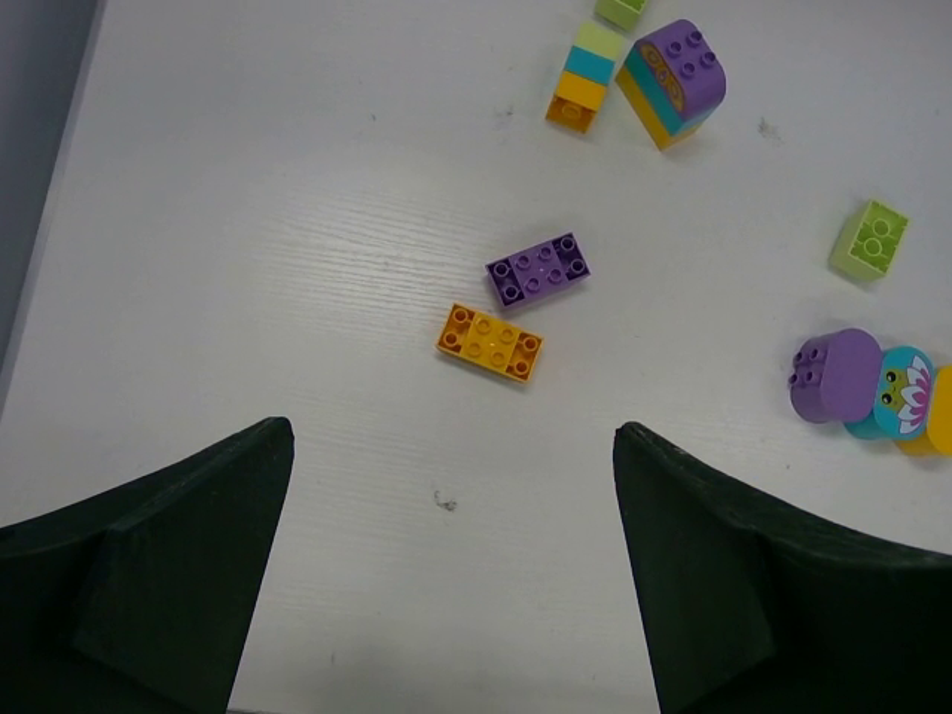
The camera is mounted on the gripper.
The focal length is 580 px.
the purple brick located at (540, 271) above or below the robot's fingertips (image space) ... above
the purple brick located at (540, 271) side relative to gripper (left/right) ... right
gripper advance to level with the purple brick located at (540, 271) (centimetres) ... 20.5
